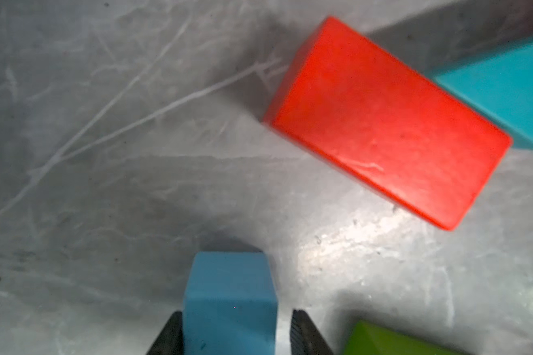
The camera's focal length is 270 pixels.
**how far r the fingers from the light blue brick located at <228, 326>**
It's 2.3 centimeters.

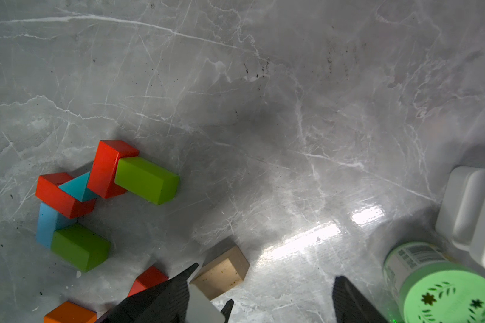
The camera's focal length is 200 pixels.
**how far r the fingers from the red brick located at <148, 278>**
It's 22.0 centimeters.

